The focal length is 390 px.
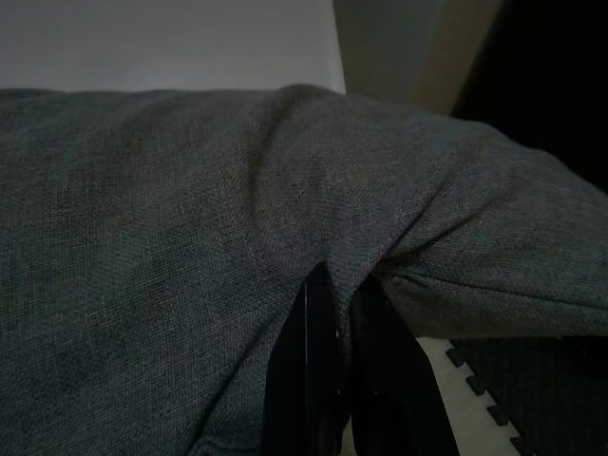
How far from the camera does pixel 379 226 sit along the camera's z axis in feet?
0.302

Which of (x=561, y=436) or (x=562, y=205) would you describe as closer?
(x=562, y=205)

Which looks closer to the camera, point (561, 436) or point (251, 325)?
point (251, 325)

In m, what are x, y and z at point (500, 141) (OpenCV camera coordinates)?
(0.063, -0.026, 0.123)

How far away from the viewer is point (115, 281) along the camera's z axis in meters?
0.097

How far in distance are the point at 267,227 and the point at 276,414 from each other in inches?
2.09

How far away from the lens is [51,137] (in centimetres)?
12.8

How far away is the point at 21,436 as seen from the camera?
0.285ft

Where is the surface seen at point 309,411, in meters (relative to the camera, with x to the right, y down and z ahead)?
(0.001, 0.031, 0.063)

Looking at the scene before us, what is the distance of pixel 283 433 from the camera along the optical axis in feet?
0.200

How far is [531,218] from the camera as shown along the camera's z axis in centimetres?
10.2

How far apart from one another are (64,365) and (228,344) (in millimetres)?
39

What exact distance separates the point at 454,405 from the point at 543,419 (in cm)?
15.3

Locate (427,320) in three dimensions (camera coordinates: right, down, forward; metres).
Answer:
(0.036, 0.028, 0.111)

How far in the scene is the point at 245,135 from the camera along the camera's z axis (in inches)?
4.79

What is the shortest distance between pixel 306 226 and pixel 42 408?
0.076 meters

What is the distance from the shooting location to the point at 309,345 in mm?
73

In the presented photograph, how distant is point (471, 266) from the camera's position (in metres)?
0.096

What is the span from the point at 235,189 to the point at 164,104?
0.061 metres

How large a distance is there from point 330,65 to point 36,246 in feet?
1.240

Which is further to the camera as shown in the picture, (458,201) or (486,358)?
(486,358)
